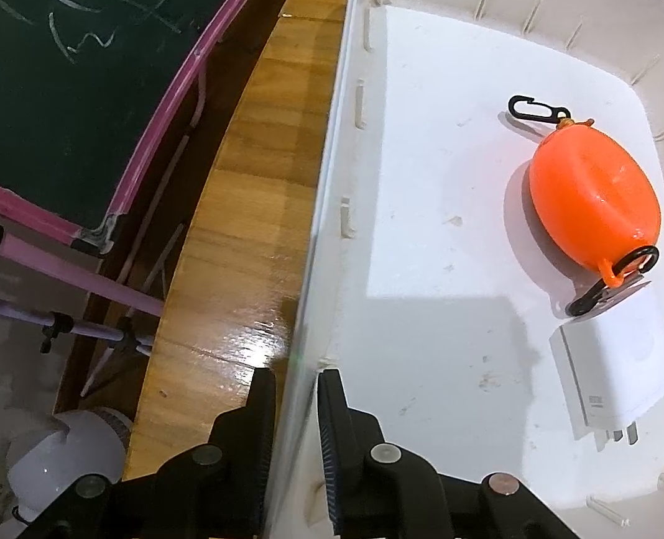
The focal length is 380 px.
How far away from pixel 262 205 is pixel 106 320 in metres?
0.763

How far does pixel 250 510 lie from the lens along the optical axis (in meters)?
0.064

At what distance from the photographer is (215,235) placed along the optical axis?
0.573 ft

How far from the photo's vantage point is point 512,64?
205mm

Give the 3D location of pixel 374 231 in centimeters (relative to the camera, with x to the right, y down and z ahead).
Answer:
(1.9, -1.7, 17.3)

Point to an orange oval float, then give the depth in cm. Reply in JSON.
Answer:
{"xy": [594, 192], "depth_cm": 13.1}

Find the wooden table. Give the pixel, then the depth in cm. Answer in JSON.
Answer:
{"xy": [230, 215], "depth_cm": 17.7}

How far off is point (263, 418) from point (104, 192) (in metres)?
0.314

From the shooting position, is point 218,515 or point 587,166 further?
point 587,166

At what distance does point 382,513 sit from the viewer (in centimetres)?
6.5

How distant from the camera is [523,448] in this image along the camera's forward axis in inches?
5.90

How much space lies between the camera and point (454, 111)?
0.192 metres

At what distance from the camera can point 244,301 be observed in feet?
0.549

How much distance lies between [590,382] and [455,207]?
10.8cm

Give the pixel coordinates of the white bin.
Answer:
[337, 166]

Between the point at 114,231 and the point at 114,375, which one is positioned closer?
the point at 114,231

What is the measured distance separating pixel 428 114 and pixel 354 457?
0.175 meters

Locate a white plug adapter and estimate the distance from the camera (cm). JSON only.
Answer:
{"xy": [611, 372], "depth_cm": 13.1}

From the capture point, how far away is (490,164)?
18.4 centimetres

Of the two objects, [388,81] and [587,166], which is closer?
[587,166]

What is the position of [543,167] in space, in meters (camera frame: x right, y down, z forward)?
(0.097, -0.046, 0.150)
